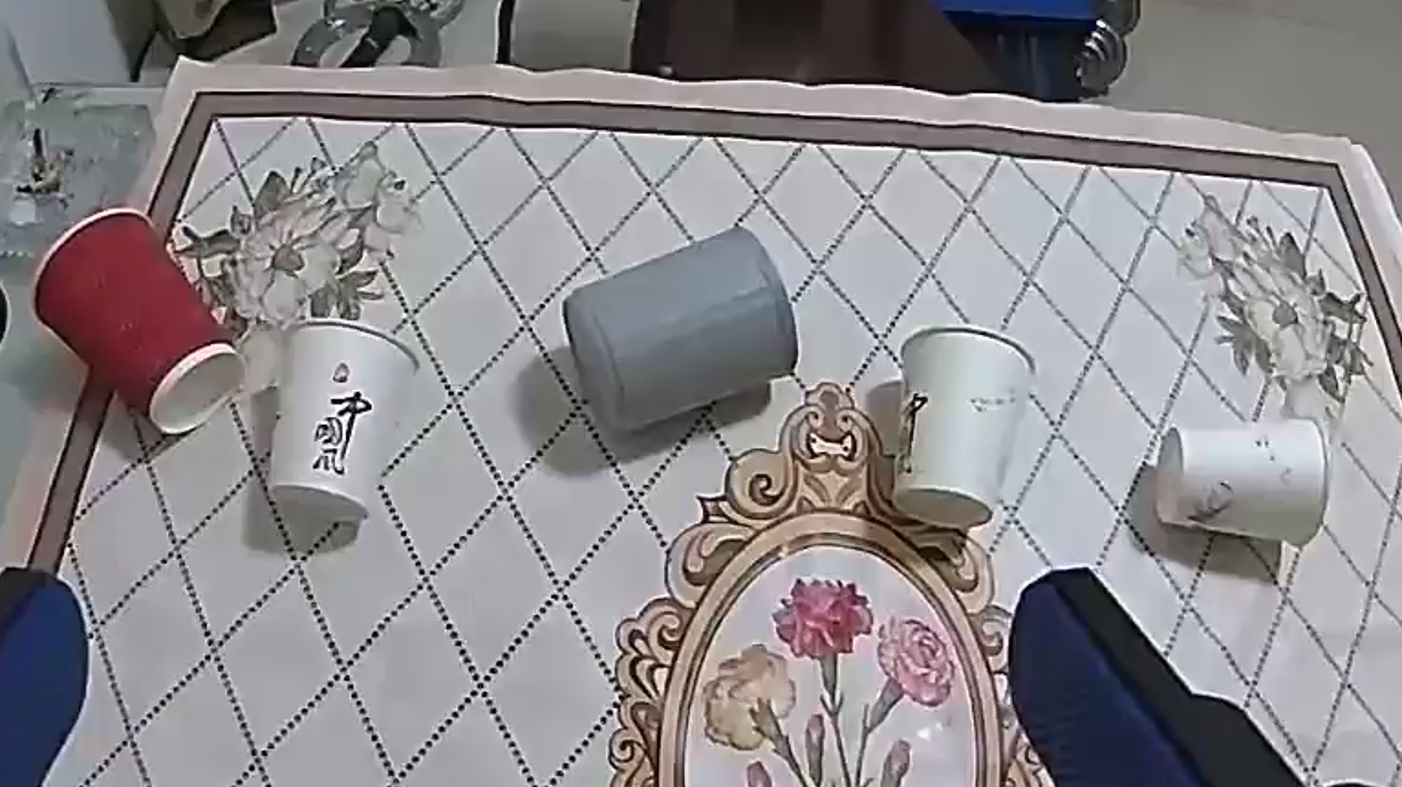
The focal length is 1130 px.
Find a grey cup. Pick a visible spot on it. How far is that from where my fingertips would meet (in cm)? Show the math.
Where the fingertips would meet: pixel (538, 542), depth ≈ 13.1 cm
Grey cup: pixel (678, 330), depth ≈ 54.5 cm
Forward = object depth − fingertip depth = 54.5 − 13.1 = 41.4 cm
Right of the fingertips ≈ 6.7 cm
Down from the fingertips ≈ 0.5 cm
Straight-line distance = √(forward² + right² + down²) = √(41.4² + 6.7² + 0.5²) = 41.9 cm
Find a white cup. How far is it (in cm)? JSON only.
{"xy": [961, 421], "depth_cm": 52.3}
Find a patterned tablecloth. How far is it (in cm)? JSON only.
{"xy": [460, 747], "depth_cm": 49.1}
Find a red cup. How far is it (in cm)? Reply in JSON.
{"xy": [130, 321], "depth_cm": 56.9}
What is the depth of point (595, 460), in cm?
58.4
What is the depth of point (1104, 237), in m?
0.661
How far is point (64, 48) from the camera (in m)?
1.075
